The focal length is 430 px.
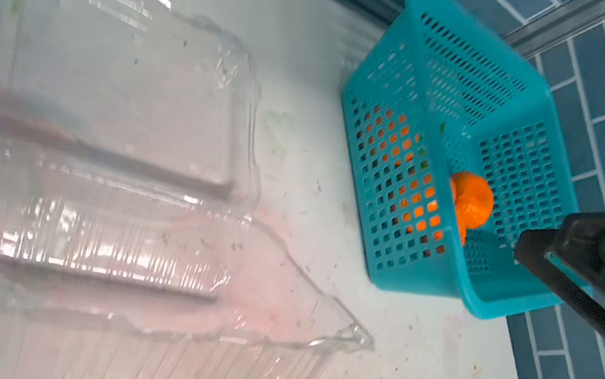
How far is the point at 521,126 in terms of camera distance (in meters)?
0.621

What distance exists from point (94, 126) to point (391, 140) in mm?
239

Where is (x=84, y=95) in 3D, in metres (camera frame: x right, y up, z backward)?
(-0.132, 0.051, -0.264)

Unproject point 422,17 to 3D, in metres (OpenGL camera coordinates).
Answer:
(0.106, 0.140, -0.414)

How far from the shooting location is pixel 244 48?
37.4cm

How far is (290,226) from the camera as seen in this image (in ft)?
1.164

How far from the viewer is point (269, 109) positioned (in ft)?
1.235

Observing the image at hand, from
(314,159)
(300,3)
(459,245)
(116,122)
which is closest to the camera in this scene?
(116,122)

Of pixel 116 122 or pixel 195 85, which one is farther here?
pixel 195 85

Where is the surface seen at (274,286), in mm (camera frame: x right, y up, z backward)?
(-22, -71, -325)

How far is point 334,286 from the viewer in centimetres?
37.3

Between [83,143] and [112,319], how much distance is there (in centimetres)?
9.7

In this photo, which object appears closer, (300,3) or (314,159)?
(314,159)

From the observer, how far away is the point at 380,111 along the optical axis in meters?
0.403

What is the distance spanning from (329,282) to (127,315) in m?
0.178

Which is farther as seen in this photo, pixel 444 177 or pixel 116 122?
pixel 444 177

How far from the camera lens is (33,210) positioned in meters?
0.224

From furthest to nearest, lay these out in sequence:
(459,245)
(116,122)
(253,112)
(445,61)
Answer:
(445,61)
(253,112)
(459,245)
(116,122)

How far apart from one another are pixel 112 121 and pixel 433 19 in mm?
300

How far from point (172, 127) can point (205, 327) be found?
12.9 centimetres

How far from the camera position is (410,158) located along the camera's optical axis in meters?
0.367

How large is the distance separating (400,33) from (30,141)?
285mm

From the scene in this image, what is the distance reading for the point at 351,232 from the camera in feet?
1.341
